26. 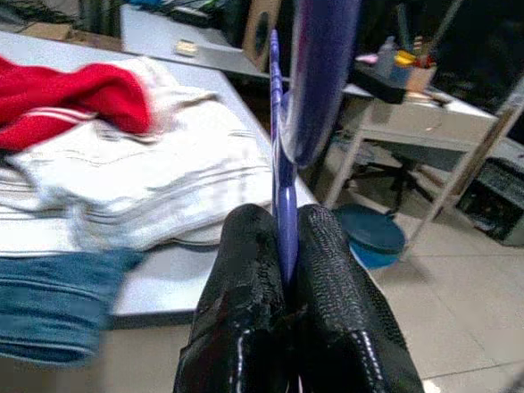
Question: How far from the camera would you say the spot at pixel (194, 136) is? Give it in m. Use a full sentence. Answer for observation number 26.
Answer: Looking through the camera, the spot at pixel (194, 136) is about 0.31 meters away.

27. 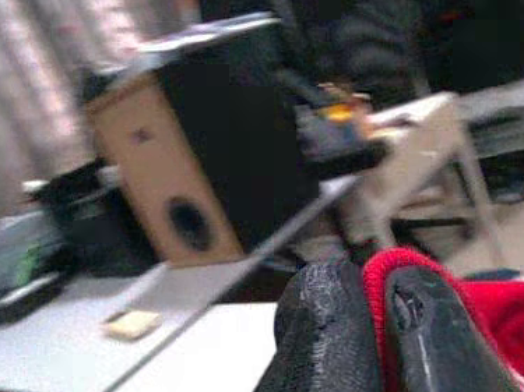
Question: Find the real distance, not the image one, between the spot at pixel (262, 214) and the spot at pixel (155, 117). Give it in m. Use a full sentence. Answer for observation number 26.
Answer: From the spot at pixel (262, 214) to the spot at pixel (155, 117) it is 0.26 meters.

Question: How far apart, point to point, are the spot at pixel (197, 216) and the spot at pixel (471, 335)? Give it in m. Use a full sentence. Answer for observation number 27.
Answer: A straight line from the spot at pixel (197, 216) to the spot at pixel (471, 335) would be 0.91 meters long.

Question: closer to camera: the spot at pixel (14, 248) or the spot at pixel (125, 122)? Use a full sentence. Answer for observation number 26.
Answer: Of the spot at pixel (125, 122) and the spot at pixel (14, 248), the one nearer the lens is the spot at pixel (14, 248).

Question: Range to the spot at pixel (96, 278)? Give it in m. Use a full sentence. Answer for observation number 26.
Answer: From the look of it, the spot at pixel (96, 278) is 0.22 meters from the camera.

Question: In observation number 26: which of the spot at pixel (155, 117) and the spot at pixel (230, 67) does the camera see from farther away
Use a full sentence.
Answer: Between the spot at pixel (230, 67) and the spot at pixel (155, 117), the one that lies farther from the camera is the spot at pixel (230, 67).

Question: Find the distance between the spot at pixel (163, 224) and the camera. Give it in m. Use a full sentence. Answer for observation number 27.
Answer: The spot at pixel (163, 224) is at a depth of 1.04 meters.

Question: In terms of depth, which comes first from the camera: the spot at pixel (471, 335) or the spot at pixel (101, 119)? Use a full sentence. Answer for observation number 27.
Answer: In the depth comparison of the spot at pixel (471, 335) and the spot at pixel (101, 119), the closer one is the spot at pixel (471, 335).

